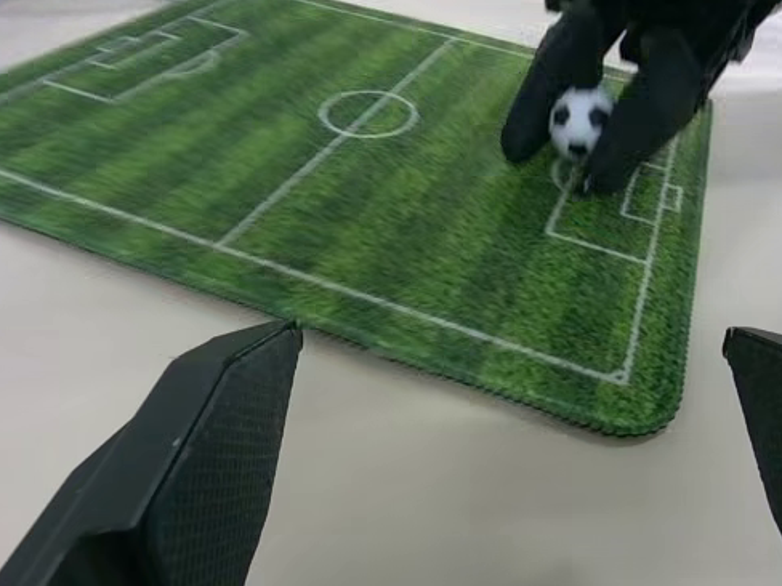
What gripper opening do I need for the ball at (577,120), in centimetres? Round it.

My estimate is 2 cm.

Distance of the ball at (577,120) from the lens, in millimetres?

The depth is 196 mm.

